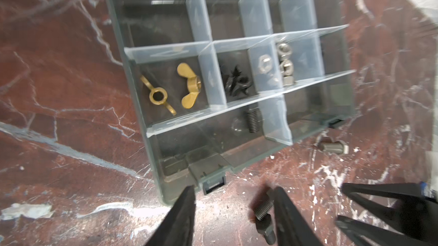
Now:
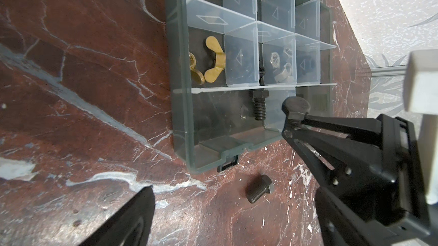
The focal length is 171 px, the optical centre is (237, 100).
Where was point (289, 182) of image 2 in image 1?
[310, 187]
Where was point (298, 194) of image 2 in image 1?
[326, 198]
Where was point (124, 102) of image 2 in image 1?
[110, 144]
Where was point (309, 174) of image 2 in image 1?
[340, 175]
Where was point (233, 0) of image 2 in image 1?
[195, 21]
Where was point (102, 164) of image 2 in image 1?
[101, 198]
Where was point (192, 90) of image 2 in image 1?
[147, 135]
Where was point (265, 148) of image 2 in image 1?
[270, 156]
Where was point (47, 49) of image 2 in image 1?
[42, 119]
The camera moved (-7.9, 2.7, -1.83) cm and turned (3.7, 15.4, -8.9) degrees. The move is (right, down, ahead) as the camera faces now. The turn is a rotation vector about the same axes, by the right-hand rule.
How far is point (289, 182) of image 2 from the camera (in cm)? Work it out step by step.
Match in image 1: (310, 187)
Lens distortion: small, but non-square pixels can throw off triangulation
Depth: about 33.0 cm
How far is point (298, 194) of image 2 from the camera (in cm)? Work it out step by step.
Match in image 1: (326, 198)
Lens distortion: small, but non-square pixels can throw off triangulation
Depth: about 35.3 cm
